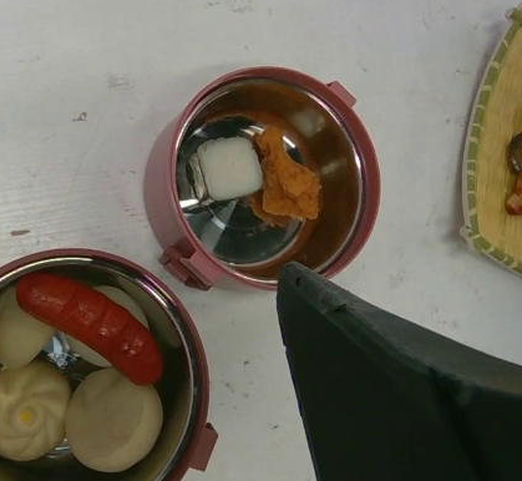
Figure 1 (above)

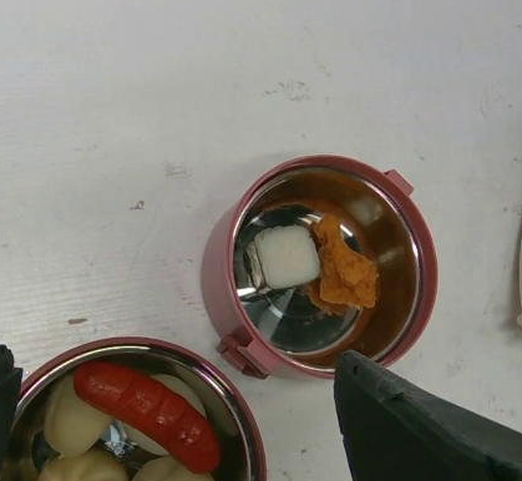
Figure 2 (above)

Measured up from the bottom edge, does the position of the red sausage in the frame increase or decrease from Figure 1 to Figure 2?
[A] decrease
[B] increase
[A] decrease
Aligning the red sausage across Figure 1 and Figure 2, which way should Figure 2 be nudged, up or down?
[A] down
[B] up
[B] up
